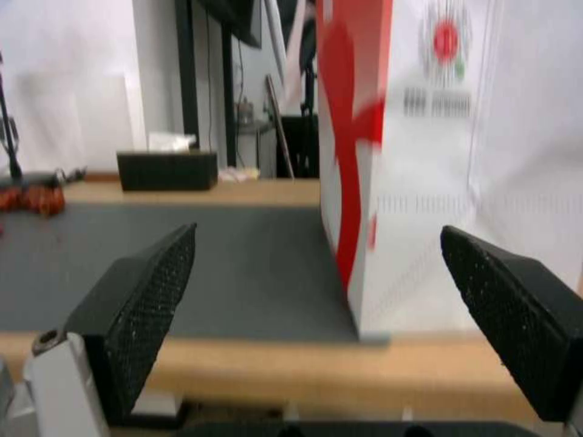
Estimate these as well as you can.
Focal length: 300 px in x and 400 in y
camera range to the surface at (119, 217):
23 inches
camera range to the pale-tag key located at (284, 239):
no pale-tag key visible
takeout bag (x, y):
(425, 182)
